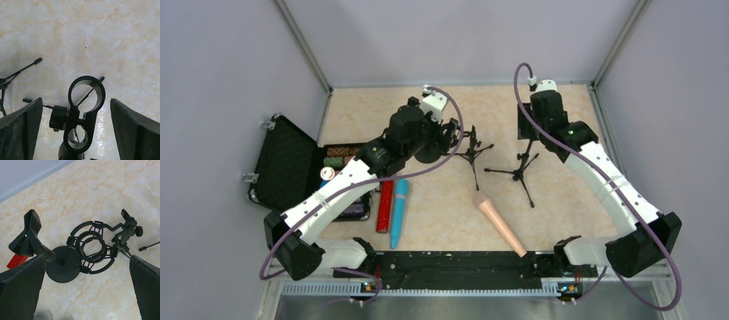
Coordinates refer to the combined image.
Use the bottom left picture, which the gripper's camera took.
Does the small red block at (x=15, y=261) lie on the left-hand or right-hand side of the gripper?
For the small red block at (x=15, y=261), it's left.
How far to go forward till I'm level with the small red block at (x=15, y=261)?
Still 14.8 cm.
